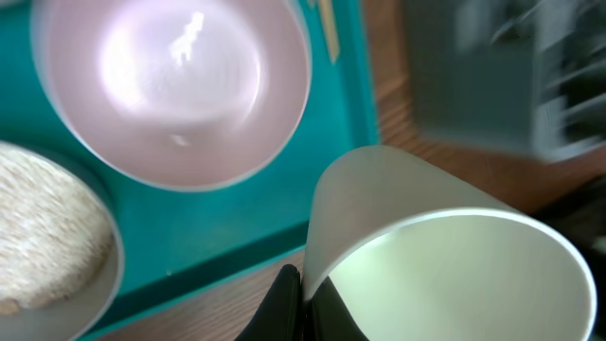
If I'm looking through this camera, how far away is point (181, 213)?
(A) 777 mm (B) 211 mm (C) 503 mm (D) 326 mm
(B) 211 mm
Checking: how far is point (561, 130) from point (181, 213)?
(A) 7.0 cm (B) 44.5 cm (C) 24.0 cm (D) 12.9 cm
(C) 24.0 cm
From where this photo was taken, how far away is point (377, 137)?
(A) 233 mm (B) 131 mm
(A) 233 mm
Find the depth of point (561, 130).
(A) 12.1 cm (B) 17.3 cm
(B) 17.3 cm
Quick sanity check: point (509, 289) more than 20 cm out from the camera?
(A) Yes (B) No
(B) No
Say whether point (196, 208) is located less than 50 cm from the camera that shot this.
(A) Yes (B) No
(A) Yes
